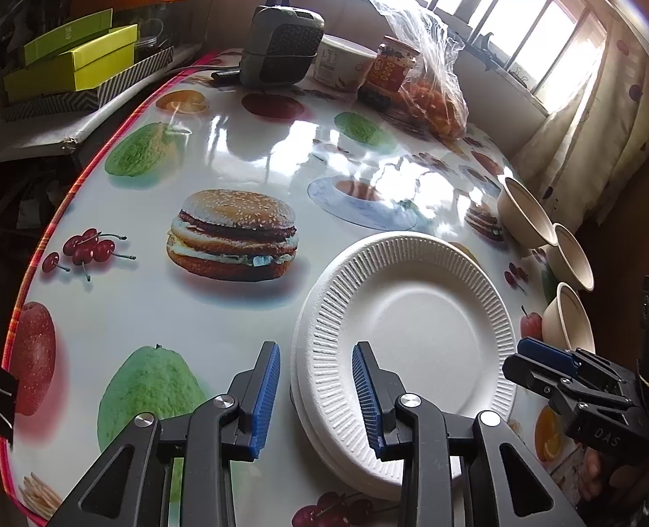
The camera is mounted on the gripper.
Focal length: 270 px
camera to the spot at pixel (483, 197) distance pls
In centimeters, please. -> 36 centimetres
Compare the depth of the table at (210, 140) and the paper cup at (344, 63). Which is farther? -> The paper cup
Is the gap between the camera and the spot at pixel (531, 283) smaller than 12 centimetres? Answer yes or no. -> No
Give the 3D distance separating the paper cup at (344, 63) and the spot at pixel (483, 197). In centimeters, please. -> 31 centimetres
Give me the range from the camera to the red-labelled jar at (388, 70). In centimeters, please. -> 35 centimetres
